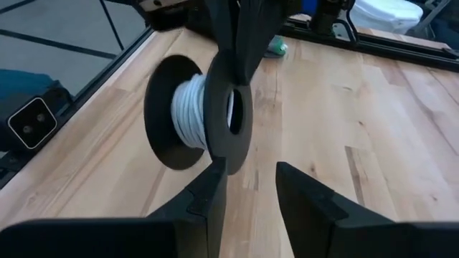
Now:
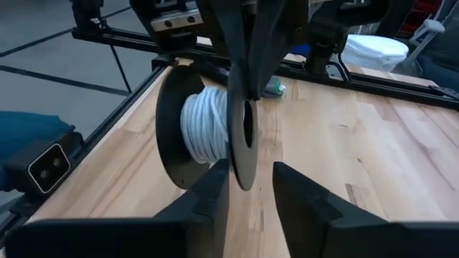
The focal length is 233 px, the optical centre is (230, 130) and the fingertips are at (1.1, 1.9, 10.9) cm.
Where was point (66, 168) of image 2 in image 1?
[52, 125]
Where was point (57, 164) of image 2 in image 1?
[42, 120]
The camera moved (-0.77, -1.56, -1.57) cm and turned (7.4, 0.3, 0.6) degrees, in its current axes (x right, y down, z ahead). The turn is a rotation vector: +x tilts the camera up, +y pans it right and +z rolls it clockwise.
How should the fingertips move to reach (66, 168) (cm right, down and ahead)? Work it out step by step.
In image 1: (52, 125)
Lens distortion: small
With the camera's turn undone = (52, 125) rotated by (-7.4, -0.3, -0.6) degrees = (49, 157)
Disparity in x = 49 - 66 = -17 px
Pixels from centre = 49 - 230 = -181 px
Depth = (focal length * move right - pixels from centre * move ahead) / disparity = (233 * (-0.77) - (-181) * (-1.57)) / (-17) = (-179.41 - 284.17) / (-17) = -463.58 / (-17) = 27.3 cm
Right of the camera ~ -19.5 cm
Down from the camera ~ 4.5 cm
From the fingertips = (right, down, depth) - fingertips = (-19.5, 4.5, 27.3) - (1.1, 1.9, 10.9) = (-20.6, 2.6, 16.4) cm
Would closing now pinch that exact spot? no
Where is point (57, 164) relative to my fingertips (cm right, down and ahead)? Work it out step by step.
In image 1: (42, 120)
Lens distortion: small
With the camera's turn undone = (42, 120) rotated by (-7.4, -0.3, -0.6) degrees = (39, 152)
Disparity in x = 39 - 57 = -18 px
Pixels from centre = 39 - 230 = -191 px
Depth = (focal length * move right - pixels from centre * move ahead) / disparity = (233 * (-0.77) - (-191) * (-1.57)) / (-18) = (-179.41 - 299.87) / (-18) = -479.28 / (-18) = 26.6 cm
Right of the camera ~ -20.0 cm
Down from the camera ~ 3.9 cm
From the fingertips = (right, down, depth) - fingertips = (-20.0, 3.9, 26.6) - (1.1, 1.9, 10.9) = (-21.1, 2.0, 15.7) cm
Would closing now pinch that exact spot? no
